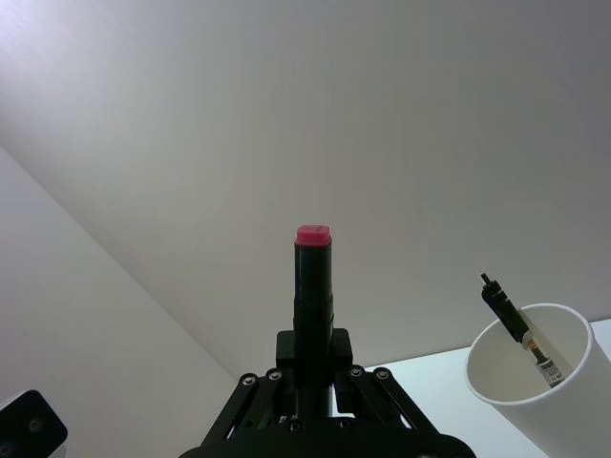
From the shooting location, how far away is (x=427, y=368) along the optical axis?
0.493m

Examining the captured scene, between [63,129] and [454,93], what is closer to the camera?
[454,93]

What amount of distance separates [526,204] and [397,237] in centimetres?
13.6

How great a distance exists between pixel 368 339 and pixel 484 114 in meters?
0.379

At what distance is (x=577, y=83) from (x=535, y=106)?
0.094ft

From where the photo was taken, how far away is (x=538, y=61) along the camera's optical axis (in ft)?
0.885

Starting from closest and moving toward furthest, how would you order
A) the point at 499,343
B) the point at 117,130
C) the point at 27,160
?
the point at 499,343
the point at 117,130
the point at 27,160

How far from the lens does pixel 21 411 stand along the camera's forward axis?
0.229 m

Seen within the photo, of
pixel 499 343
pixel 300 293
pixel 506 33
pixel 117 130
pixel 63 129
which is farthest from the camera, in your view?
pixel 63 129

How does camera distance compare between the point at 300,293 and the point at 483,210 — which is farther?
the point at 483,210

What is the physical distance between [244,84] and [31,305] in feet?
1.976

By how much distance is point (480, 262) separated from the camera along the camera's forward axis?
0.398 m

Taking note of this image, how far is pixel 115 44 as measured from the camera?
0.462 metres

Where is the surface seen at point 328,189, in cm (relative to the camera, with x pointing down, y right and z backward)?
(-4.7, 3.0, -43.8)

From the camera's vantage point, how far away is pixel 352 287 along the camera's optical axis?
1.716 ft

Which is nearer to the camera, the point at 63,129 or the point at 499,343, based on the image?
the point at 499,343

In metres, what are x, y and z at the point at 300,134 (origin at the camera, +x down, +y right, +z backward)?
(-0.104, -0.003, -0.411)

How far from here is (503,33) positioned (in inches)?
10.63

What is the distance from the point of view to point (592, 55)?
0.254 m

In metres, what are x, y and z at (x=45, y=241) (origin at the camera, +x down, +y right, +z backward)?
(0.025, -0.514, -0.742)

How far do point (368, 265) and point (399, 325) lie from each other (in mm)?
109

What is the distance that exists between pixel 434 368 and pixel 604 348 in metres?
0.192

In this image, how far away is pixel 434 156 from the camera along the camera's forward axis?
1.154ft
